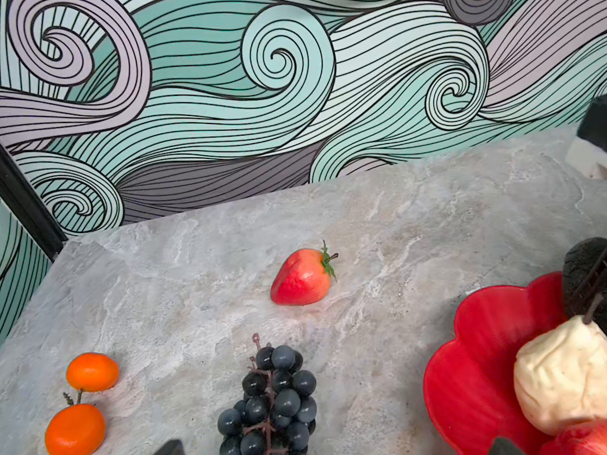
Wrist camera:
Prompt: Looking at the red strawberry at column 301, row 279, how wide is it? Answer in meters. Round it. Just the number.
Response: 0.06

Prompt: Please tell me the depth of the red strawberry at column 301, row 279 as seen from the camera. Answer in meters. Round it. Just the number.
Response: 0.38

